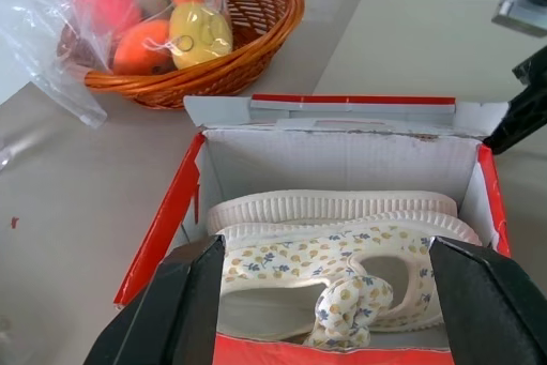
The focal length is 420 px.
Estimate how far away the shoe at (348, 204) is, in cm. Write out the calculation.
Real size ~ 15.7 cm
Opposite edges: (207, 215), (448, 197)
Size in the image = sqrt((448 - 207)**2 + (215 - 197)**2) = 242 px
Distance = focal length * real size / size in the image = 420 * 15.7 / 242 = 27.2 cm
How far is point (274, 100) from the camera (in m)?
0.32
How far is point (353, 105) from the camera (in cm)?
30.7
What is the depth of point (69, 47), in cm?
40.8
